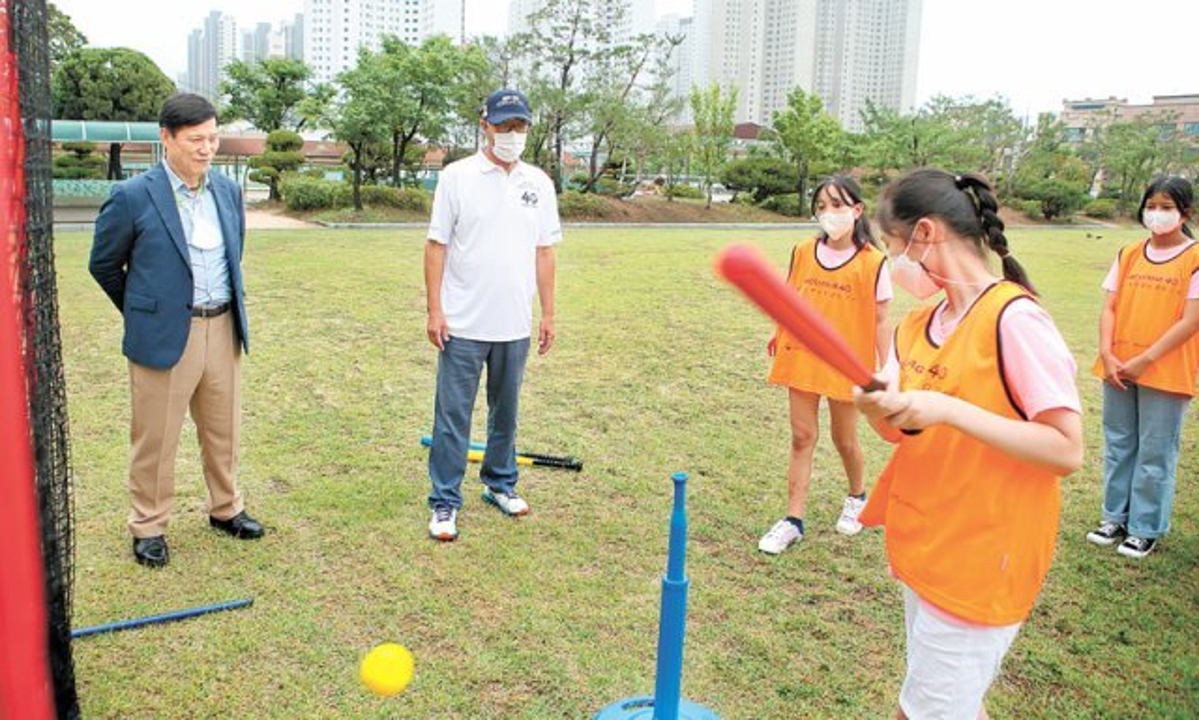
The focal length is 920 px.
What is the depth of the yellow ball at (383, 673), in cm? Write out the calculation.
Endpoints: (358, 669), (414, 669)
Physical size ≈ 19.8 cm
Size in pixels = 414 - 358 = 56 px
Depth = focal length × physical size / size in pixels = 920 × 19.8 / 56 = 325.3 cm
